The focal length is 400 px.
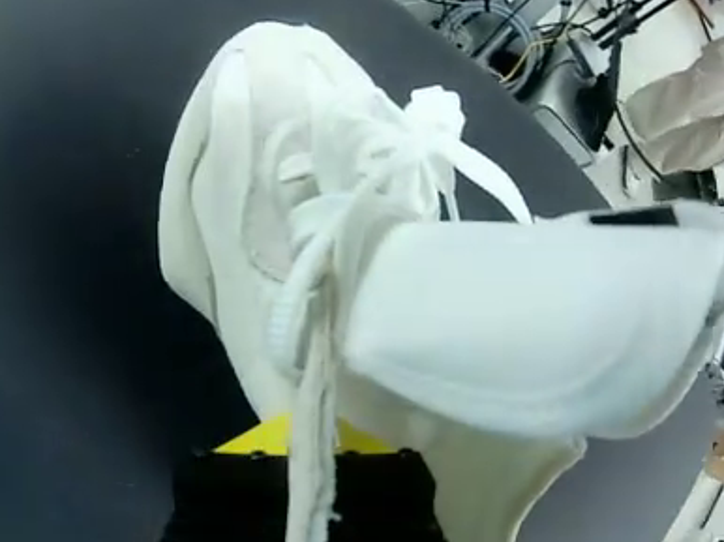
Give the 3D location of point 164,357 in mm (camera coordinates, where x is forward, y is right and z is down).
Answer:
(208, -115, 52)

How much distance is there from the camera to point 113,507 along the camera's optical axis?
189mm

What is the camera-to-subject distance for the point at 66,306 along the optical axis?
192 mm

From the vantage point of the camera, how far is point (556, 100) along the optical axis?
2.769 feet

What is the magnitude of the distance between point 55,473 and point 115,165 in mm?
214

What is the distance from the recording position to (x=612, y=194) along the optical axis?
4.338 ft

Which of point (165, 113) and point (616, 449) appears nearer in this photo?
point (165, 113)

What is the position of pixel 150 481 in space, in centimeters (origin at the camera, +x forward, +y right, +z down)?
(19.9, -12.9, 13.6)

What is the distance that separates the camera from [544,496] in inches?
10.94

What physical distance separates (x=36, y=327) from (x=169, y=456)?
0.394ft

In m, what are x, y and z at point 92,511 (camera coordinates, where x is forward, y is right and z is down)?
(0.184, -0.175, 0.167)

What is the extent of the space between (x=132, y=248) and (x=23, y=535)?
251 mm

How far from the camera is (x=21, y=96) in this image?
184 mm

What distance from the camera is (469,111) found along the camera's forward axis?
0.891ft

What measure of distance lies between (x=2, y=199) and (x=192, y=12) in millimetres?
191

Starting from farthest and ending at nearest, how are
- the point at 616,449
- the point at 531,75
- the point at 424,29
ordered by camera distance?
the point at 531,75 → the point at 616,449 → the point at 424,29

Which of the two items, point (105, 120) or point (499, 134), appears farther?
point (499, 134)

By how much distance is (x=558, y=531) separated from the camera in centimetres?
28.4

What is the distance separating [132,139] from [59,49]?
113mm

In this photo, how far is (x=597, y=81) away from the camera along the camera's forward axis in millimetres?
806

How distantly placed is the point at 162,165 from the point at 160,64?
7.7 centimetres

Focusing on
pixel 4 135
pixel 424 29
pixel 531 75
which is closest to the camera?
pixel 4 135

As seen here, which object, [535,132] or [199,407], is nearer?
[199,407]
